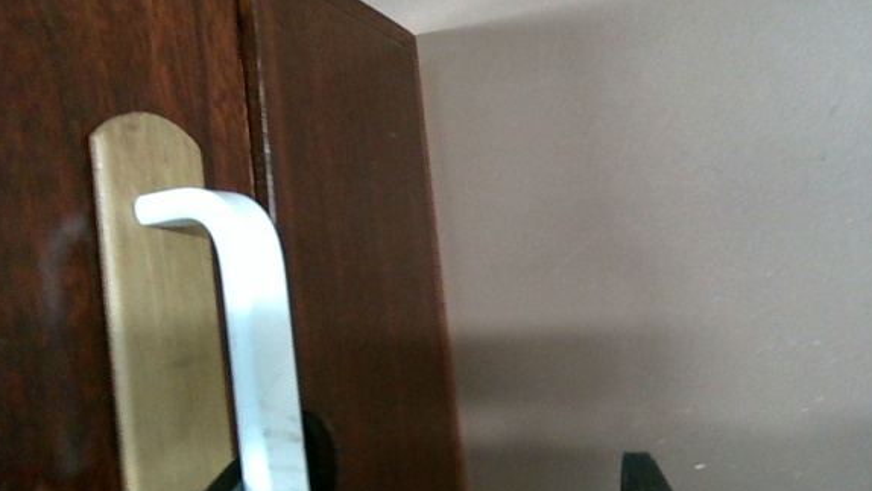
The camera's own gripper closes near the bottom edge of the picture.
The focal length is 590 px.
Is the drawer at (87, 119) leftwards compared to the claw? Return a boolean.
True
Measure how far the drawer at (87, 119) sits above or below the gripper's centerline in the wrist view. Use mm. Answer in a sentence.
In the eye-in-hand camera, the up/down gap between the gripper's aim and the drawer at (87, 119) is 97 millimeters up.
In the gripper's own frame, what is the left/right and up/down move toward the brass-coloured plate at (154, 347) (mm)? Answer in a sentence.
Pointing the fingers straight at the brass-coloured plate at (154, 347) calls for a shift of 69 millimeters to the left and 43 millimeters up.
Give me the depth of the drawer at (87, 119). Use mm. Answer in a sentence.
The estimated depth of the drawer at (87, 119) from the camera is 134 millimeters.
